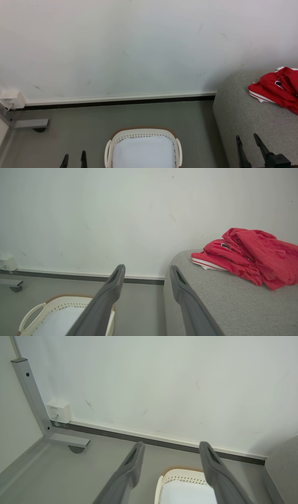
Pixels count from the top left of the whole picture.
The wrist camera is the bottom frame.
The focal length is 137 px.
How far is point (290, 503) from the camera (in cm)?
48.2
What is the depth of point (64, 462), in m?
0.59
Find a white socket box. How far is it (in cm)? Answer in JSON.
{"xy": [59, 410], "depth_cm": 62.7}
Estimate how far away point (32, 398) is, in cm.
46.4
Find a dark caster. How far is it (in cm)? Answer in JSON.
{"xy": [76, 449], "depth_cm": 62.0}
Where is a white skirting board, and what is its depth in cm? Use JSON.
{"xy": [157, 437], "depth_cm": 73.1}
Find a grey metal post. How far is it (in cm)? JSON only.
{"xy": [29, 389], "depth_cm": 44.6}
